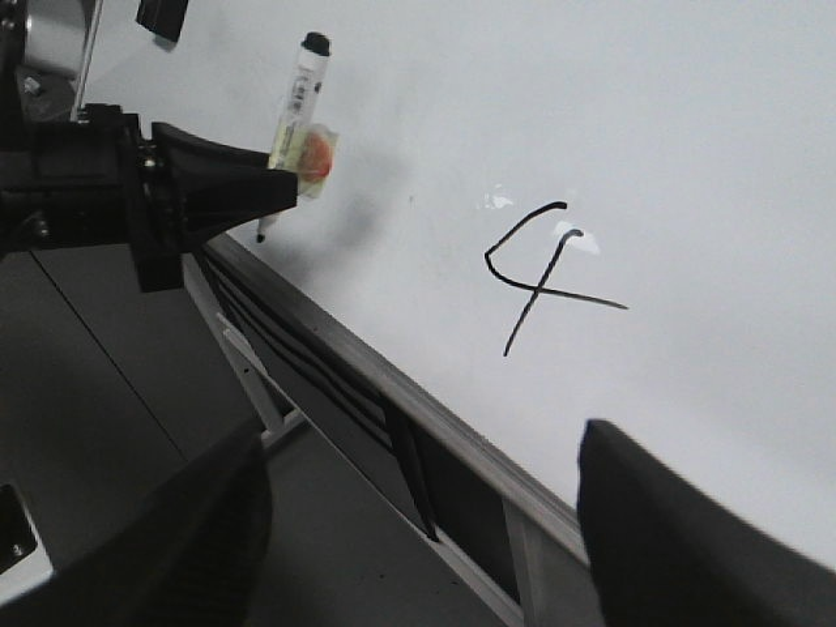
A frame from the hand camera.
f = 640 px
**Question:** To push the bare whiteboard seen at [677, 120] off the farther of the photo's left and right edges, which side of it do I poke, left or right?
**Answer:** right

**Question:** In a list sorted by decreasing x-coordinate, would an object exactly at the image centre come before or after the bare whiteboard seen at [677, 120]?
**Answer:** after

